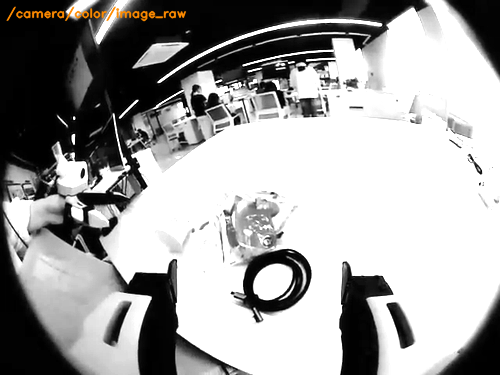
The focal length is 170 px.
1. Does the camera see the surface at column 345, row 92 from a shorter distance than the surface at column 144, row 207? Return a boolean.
False
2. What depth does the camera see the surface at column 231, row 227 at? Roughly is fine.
~30 cm.
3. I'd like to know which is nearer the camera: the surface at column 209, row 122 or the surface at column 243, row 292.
The surface at column 243, row 292.
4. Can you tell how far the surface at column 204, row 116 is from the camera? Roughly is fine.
~315 cm.
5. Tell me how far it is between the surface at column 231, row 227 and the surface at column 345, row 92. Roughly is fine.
~318 cm.
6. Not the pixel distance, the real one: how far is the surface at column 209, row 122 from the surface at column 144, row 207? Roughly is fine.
~313 cm.
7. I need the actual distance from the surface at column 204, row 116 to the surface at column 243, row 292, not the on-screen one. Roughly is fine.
~359 cm.
